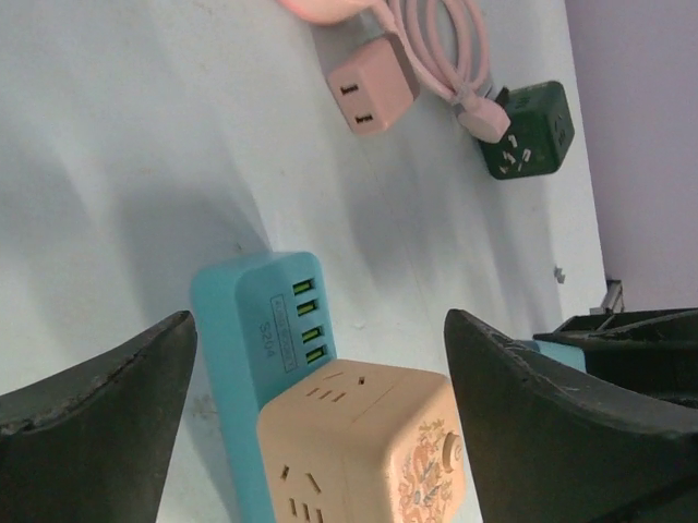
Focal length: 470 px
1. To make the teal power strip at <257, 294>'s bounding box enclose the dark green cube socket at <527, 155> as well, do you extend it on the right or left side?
right
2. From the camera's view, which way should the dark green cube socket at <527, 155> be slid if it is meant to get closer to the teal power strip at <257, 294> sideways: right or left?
left
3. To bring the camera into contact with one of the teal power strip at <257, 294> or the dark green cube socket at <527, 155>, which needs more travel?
the dark green cube socket
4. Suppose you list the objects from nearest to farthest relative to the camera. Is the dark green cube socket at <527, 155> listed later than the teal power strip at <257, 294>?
yes
